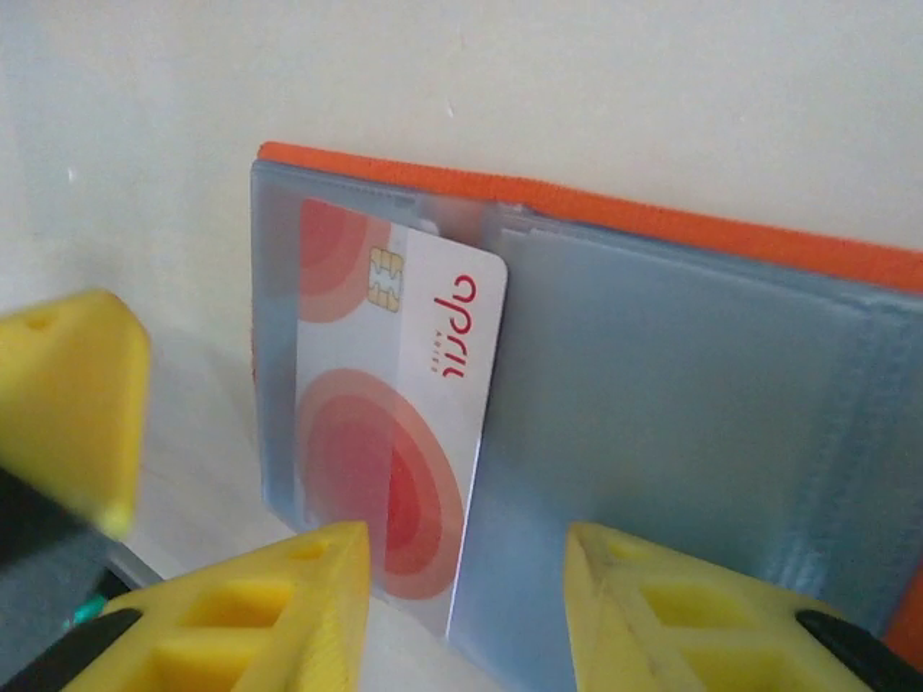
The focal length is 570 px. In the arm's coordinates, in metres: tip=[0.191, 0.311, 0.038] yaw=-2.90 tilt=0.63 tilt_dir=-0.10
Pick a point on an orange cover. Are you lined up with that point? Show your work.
Orange cover: at (889, 267)
Spot straight below the gripper: (524, 497)
Error right in the picture ≈ 0.049 m
Error up in the picture ≈ 0.048 m
Picture right, in the arm's axes = (cos(yaw), sin(yaw)) = (cos(-2.90), sin(-2.90)) = (-0.971, -0.239)
Picture up, in the arm's axes = (-sin(yaw), cos(yaw)) = (0.239, -0.971)
Move = error right * picture right + error up * picture up = 0.049 * (-0.971, -0.239) + 0.048 * (0.239, -0.971) = (-0.036, -0.058) m
New position = tip + move = (0.191, 0.311) + (-0.036, -0.058) = (0.155, 0.253) m
Length of the move = sqrt((-0.036)^2 + (-0.058)^2) = 0.068 m
Lined up (within 0.02 m)? 0.068 >= 0.02, so no
